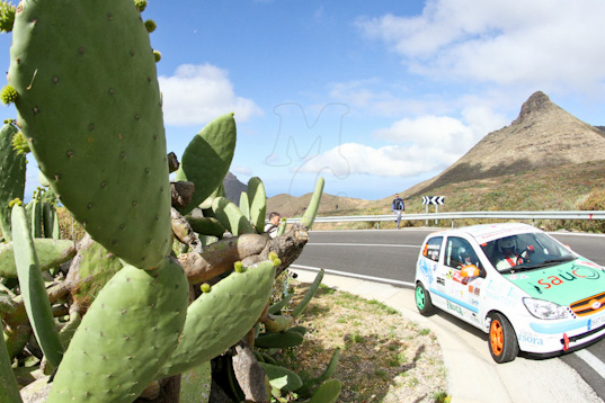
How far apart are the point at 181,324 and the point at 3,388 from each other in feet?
3.07

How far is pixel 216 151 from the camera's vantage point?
350cm

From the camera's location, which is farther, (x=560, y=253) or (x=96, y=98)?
(x=560, y=253)

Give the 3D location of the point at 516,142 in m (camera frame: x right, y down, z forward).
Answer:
(32.22, -9.09, 73.28)

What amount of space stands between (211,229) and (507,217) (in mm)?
17682

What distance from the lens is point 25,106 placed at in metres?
1.22

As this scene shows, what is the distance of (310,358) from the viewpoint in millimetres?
5709

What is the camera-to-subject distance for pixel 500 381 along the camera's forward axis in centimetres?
519

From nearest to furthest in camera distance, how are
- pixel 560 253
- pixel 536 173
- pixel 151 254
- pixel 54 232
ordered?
pixel 151 254, pixel 54 232, pixel 560 253, pixel 536 173

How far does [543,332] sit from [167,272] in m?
4.94

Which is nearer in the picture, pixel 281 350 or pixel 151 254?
pixel 151 254

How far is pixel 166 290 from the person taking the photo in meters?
1.89

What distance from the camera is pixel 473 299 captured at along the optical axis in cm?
636

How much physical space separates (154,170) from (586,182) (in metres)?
36.4

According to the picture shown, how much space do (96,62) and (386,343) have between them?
5.71 metres

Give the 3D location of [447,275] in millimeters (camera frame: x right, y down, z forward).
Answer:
(2108, 1082, 7032)

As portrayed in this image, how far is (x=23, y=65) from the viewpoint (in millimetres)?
1193

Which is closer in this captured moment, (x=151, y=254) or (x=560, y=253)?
(x=151, y=254)

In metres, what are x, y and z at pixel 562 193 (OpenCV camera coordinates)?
(16.35, -0.57, 30.97)

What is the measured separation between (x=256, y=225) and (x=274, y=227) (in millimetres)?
2598

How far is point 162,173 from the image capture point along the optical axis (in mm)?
1632

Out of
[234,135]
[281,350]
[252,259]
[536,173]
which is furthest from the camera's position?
[536,173]

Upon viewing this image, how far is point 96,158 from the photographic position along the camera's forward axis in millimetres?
1386
